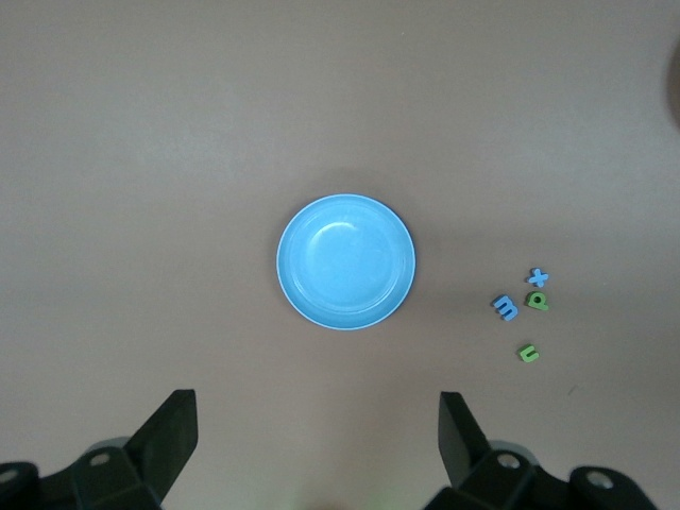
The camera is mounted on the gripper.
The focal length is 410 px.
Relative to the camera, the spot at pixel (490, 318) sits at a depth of 63.5 cm.
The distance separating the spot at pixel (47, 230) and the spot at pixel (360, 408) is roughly 55.2 cm.
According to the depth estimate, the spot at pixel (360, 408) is 66.1 cm from the camera.
